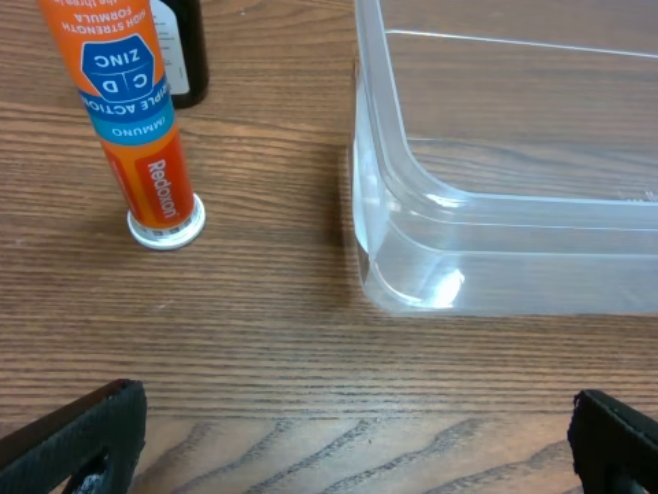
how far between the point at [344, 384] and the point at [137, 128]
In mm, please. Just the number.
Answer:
125
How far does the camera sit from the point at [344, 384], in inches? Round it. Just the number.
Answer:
7
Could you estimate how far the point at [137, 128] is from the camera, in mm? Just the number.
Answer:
151
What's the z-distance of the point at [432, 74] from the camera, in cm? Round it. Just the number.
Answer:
30
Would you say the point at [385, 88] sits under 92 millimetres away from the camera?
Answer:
Nope.
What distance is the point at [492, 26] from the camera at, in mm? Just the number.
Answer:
341
